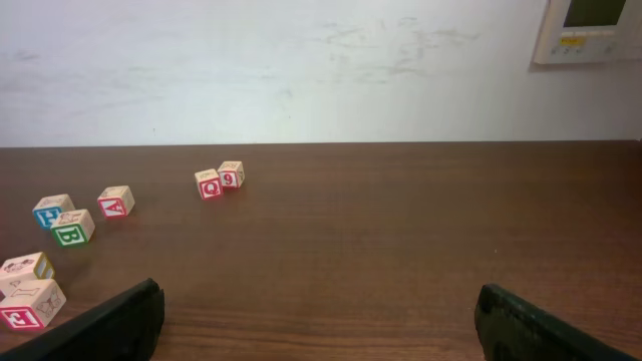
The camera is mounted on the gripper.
I'm trying to aim at the red-bordered block located at column 18, row 316 — tell me the sideways and up/down shift. Report lengths in centimetres. Reply in plain English.
=> Relative to where the gripper currently aims, the red-bordered block located at column 18, row 316 lies 25.5 centimetres left and 14.8 centimetres down.
how far till the fingertips are even with the plain-topped block located at column 116, row 202
Report lengths in centimetres. Reply in plain English.
=> The approach-axis offset between the TCP and the plain-topped block located at column 116, row 202 is 29.7 centimetres.
Tell me if the plain-topped block located at column 116, row 202 is further right than the fingers. Write 1 for yes and 0 for no.
=> 0
How far must the jaws travel forward to reach the level of the red-bordered block located at column 18, row 316 (centimetres)? Reply in plain English.
=> Depth-wise, along the approach, the red-bordered block located at column 18, row 316 lies in front of the fingers by 12.8 centimetres.
